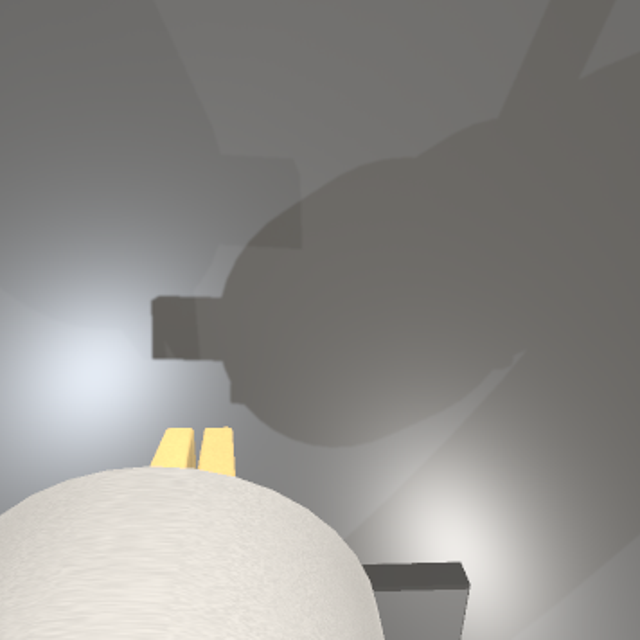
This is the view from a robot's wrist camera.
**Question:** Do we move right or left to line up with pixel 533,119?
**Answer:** Hmm, right.

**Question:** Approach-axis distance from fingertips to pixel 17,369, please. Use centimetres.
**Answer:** Roughly 3.5 centimetres ahead of the tips.

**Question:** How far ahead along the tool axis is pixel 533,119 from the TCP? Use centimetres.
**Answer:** Still 3.5 centimetres.

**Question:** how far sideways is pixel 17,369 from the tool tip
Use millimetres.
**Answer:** 61 millimetres to the left, approximately.

